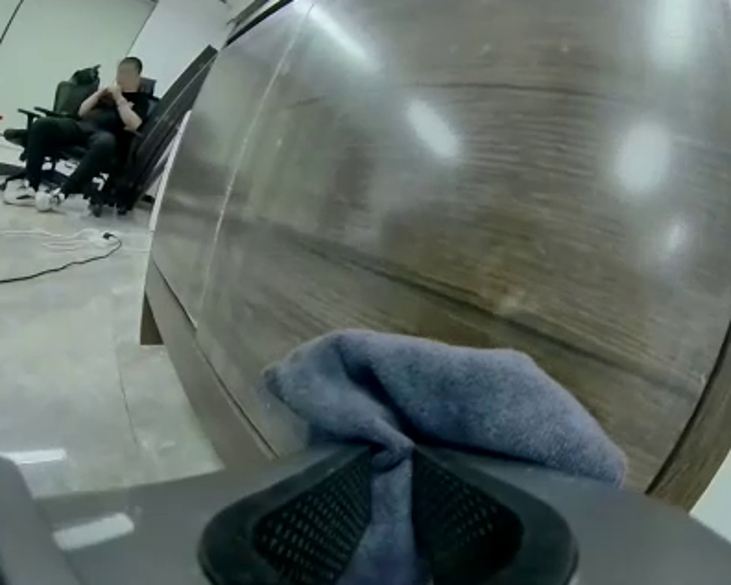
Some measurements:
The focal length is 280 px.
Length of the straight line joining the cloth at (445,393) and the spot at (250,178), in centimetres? 24.6 centimetres
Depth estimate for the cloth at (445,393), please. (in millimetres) 89 millimetres
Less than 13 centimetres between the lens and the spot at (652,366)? yes
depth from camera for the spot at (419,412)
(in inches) 3.6 inches
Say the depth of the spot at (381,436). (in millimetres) 93 millimetres
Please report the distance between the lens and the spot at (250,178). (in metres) 0.240 metres
